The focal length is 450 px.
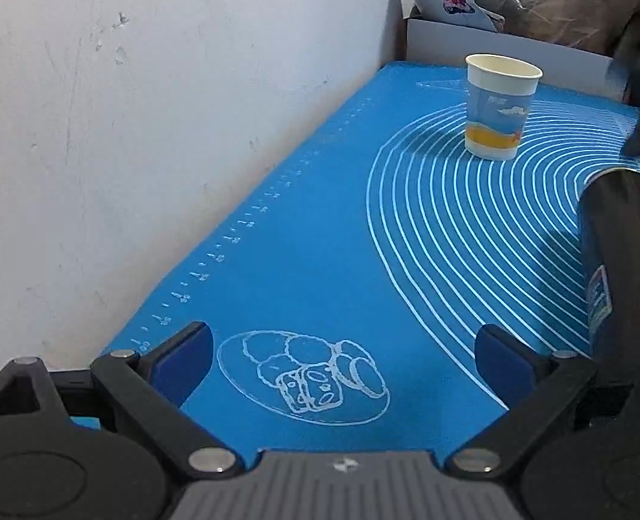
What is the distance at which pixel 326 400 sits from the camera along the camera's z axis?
0.194 m

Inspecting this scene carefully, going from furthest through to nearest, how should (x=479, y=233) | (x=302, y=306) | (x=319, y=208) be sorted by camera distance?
1. (x=319, y=208)
2. (x=479, y=233)
3. (x=302, y=306)

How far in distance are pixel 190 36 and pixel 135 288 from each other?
15.9 centimetres

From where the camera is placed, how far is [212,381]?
0.202 metres

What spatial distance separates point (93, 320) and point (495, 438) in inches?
8.96

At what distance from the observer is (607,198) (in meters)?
0.211

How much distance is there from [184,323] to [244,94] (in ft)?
0.601

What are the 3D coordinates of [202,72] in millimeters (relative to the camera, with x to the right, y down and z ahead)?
(-79, -121, 269)

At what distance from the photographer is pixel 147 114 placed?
23.5cm

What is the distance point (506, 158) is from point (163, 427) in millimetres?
375

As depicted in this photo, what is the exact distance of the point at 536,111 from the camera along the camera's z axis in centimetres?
48.1

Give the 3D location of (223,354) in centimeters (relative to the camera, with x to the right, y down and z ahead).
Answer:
(-4.8, 4.7, 21.5)

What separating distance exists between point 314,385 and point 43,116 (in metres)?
0.175

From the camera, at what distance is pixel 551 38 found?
1.823 ft

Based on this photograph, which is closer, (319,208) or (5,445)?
(5,445)

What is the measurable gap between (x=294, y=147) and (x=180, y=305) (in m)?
0.230

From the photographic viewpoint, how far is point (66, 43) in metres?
0.166

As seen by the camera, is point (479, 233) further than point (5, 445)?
Yes

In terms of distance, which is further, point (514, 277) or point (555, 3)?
point (555, 3)

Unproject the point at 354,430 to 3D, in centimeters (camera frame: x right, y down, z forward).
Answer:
(1.4, 7.3, 18.2)

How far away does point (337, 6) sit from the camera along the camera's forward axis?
1.405 ft

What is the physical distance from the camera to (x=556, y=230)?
0.290 meters

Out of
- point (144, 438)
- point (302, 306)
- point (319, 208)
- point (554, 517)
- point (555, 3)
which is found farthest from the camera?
point (555, 3)
